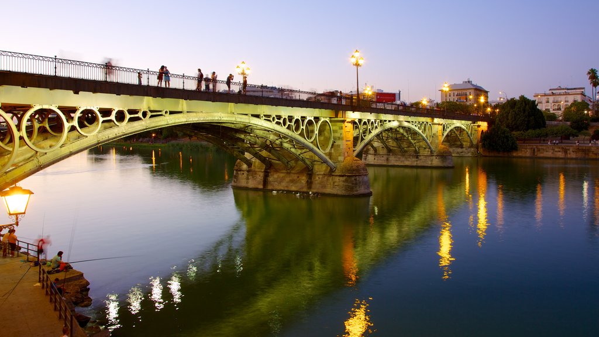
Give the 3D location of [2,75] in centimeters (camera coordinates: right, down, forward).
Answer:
(-828, -259, 1438)

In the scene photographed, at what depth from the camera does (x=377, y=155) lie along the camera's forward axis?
61500 millimetres

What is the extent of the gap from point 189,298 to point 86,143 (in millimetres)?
6036

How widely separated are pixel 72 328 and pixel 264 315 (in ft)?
16.4

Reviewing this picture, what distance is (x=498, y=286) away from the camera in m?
15.8

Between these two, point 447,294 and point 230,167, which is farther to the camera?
point 230,167

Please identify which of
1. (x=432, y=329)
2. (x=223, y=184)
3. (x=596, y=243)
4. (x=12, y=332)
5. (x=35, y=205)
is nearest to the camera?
(x=12, y=332)

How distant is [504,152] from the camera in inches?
3009

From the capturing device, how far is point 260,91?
27.5 meters

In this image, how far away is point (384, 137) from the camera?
57.6 m

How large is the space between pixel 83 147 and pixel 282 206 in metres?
15.7

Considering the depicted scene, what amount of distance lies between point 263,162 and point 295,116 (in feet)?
21.2

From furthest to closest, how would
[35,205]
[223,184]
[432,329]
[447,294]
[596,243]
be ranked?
1. [223,184]
2. [35,205]
3. [596,243]
4. [447,294]
5. [432,329]

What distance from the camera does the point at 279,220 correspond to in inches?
1054

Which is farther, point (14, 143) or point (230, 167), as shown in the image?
point (230, 167)

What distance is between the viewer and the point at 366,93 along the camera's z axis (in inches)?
2518

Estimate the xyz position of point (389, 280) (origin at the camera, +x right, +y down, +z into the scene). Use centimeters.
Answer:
(287, 358, 1647)

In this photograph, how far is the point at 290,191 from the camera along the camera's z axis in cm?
3466

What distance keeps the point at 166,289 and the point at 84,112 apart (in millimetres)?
7402

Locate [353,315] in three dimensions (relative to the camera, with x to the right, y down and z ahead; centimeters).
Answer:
(141, 382, 1341)

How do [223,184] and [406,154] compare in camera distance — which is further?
[406,154]

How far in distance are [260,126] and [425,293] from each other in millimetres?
13917

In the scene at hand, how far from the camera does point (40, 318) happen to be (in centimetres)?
1027
